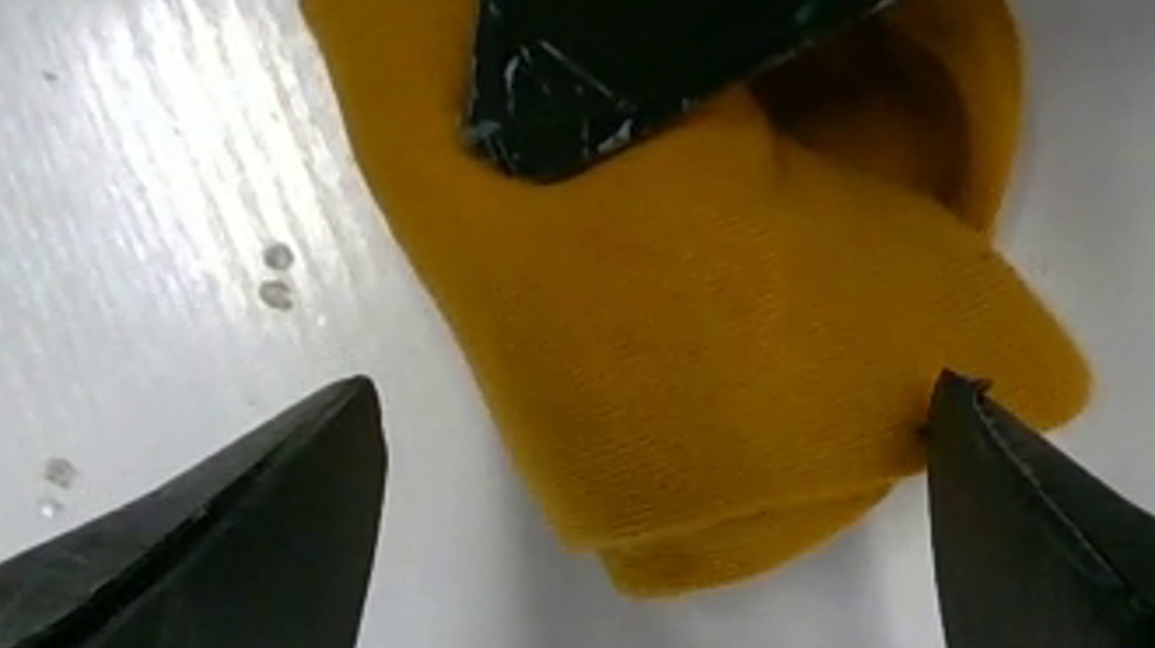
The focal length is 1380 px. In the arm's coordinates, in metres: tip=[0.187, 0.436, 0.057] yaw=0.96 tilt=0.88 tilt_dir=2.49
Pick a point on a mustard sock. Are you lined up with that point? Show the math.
Mustard sock: at (712, 324)
Spot straight below the gripper: (647, 416)
Gap right in the picture ~ 0.006 m
Gap up in the picture ~ 0.010 m
Picture right, in the arm's axes = (cos(yaw), sin(yaw)) = (cos(0.96), sin(0.96)) = (0.574, 0.819)
Picture up, in the arm's axes = (-sin(yaw), cos(yaw)) = (-0.819, 0.574)
Move = gap right * picture right + gap up * picture up = 0.006 * (0.574, 0.819) + 0.010 * (-0.819, 0.574) = (-0.005, 0.011) m
Target = tip + move = (0.187, 0.436) + (-0.005, 0.011) = (0.182, 0.447) m
Distance to move = sqrt((-0.005)**2 + 0.011**2) = 0.012 m
Lined up (within 0.02 m)? 0.012 < 0.02, so yes
